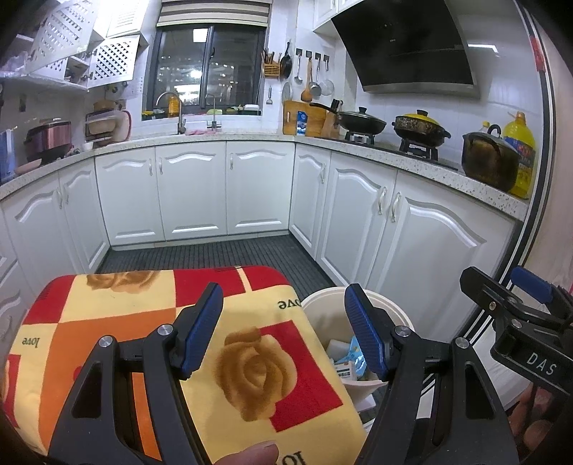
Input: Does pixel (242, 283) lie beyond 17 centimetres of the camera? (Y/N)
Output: Y
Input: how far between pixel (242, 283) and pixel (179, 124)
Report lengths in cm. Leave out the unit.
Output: 157.8
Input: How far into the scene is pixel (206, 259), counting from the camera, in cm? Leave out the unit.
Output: 133.7
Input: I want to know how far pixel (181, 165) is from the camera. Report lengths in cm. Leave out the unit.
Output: 122.1
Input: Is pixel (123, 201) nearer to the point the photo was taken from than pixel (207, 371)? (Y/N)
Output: N
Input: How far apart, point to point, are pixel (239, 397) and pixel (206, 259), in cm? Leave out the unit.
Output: 121.5
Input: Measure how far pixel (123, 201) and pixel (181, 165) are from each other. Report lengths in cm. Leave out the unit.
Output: 47.4
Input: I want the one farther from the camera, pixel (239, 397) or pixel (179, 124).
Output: pixel (179, 124)
